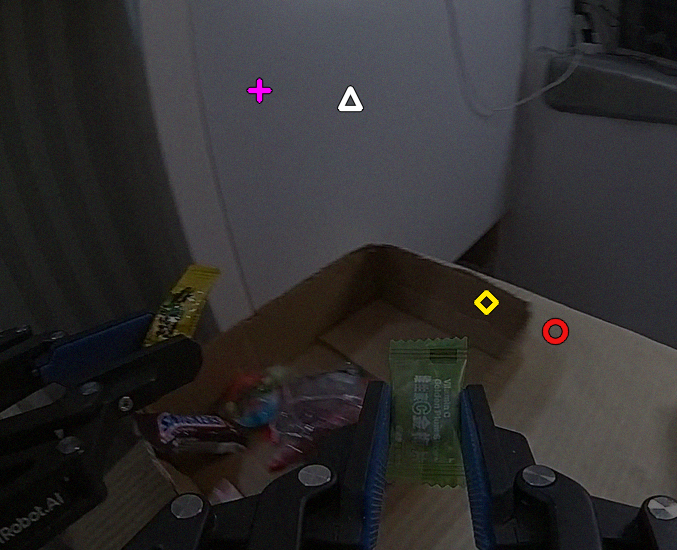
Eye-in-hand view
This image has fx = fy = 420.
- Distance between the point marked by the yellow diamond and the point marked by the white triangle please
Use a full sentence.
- distance from the point marked by the yellow diamond to the point marked by the white triangle is roughly 23.2 centimetres
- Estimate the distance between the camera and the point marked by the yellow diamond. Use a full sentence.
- The depth of the point marked by the yellow diamond is 31.7 centimetres.
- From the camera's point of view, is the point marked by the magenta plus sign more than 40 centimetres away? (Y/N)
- N
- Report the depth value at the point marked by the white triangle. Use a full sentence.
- The depth of the point marked by the white triangle is 38.4 centimetres.
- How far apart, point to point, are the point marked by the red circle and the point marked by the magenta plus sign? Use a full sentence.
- The distance separating the point marked by the red circle and the point marked by the magenta plus sign is roughly 32.8 centimetres.
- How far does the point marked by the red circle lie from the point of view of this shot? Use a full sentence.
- The depth of the point marked by the red circle is 34.1 centimetres.
